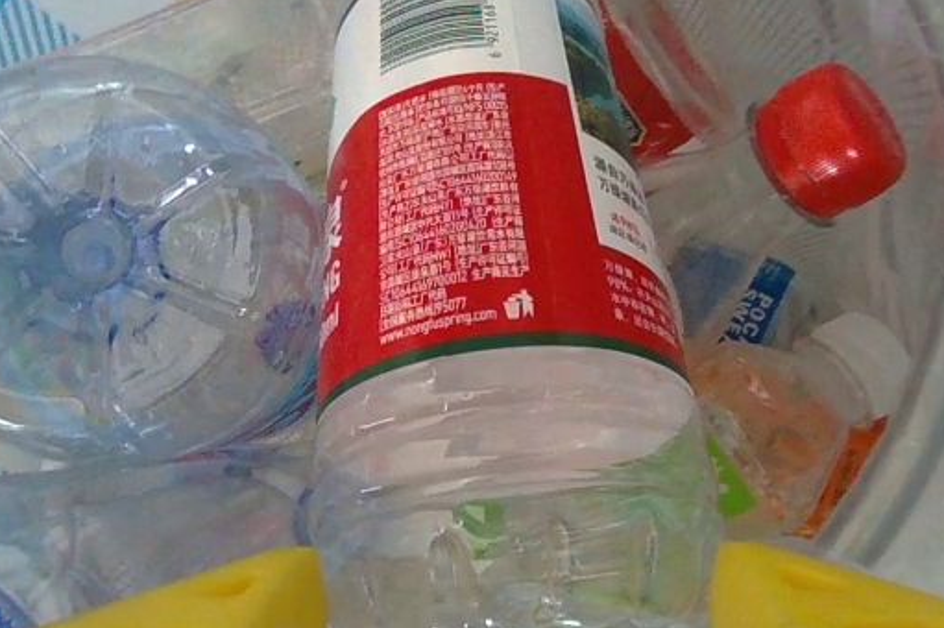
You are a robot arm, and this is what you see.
**Question:** closer one? the red cap near (830, 148) / the red label near (464, 242)
**Answer:** the red label

